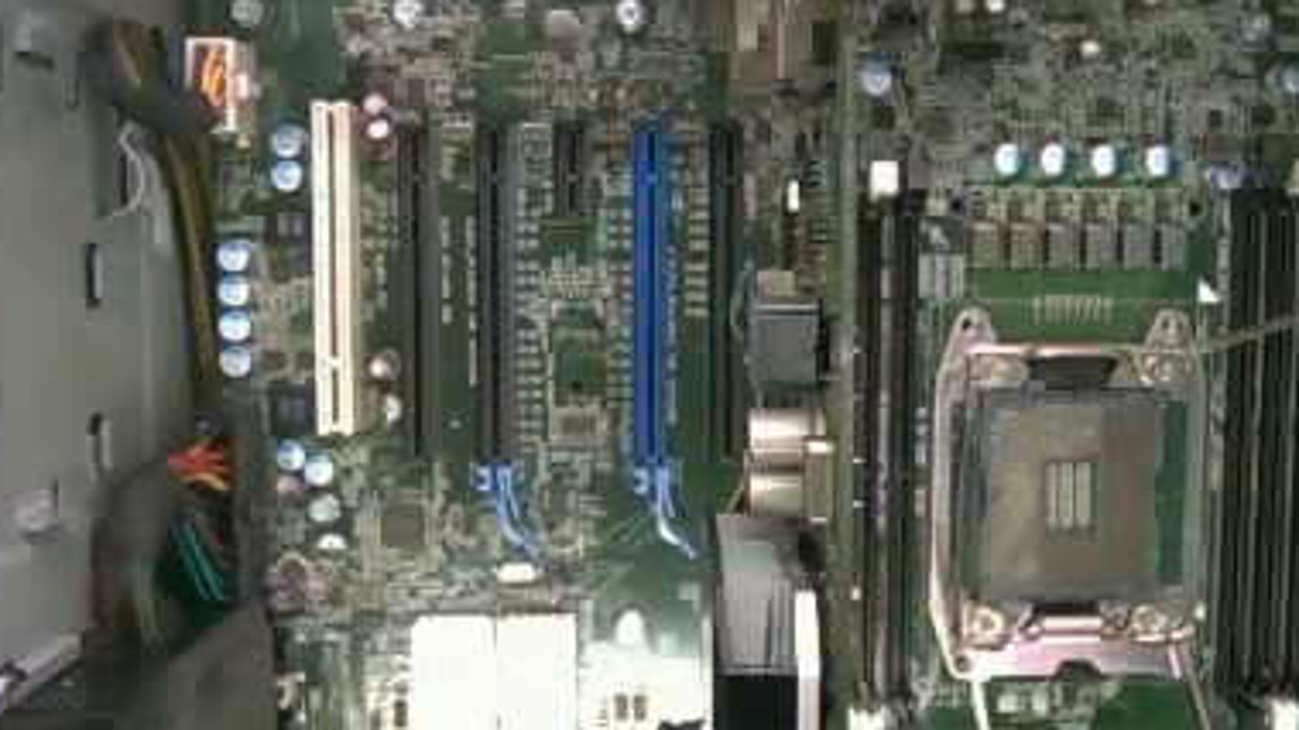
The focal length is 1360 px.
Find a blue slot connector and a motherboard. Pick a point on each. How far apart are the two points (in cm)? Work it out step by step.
Blue slot connector: pixel (652, 131), depth ≈ 35.8 cm
Motherboard: pixel (1047, 265), depth ≈ 36.8 cm
Gap in the image plane ≈ 11.2 cm
Depth gap = 36.8 - 35.8 = 1.0 cm
Distance = √(gap in the image plane² + depth gap²) = √(11.2² + 1.0²) = 11.2 cm
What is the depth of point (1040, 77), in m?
0.364
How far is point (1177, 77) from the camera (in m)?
0.366
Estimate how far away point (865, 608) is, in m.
0.371
